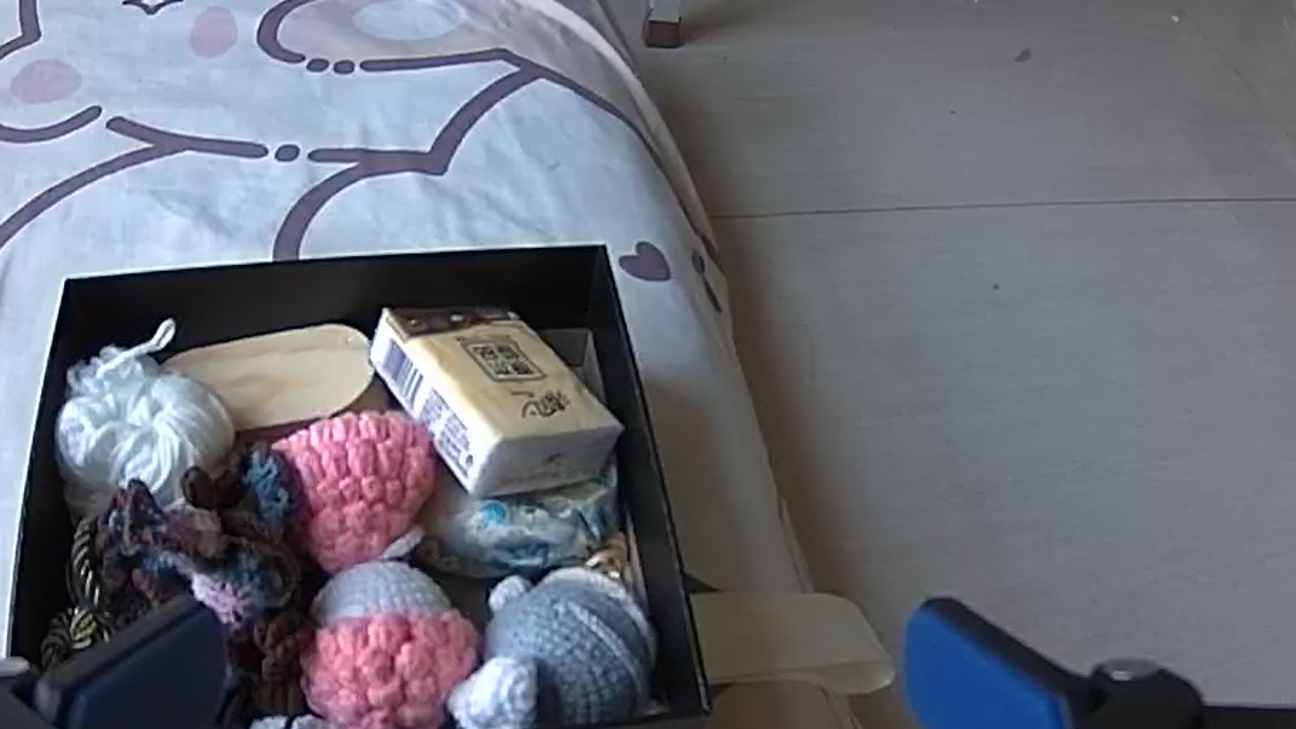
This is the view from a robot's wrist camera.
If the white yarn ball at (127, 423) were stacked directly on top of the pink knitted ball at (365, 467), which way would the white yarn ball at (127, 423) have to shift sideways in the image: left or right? right
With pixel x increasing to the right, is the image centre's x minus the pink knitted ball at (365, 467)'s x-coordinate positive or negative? positive
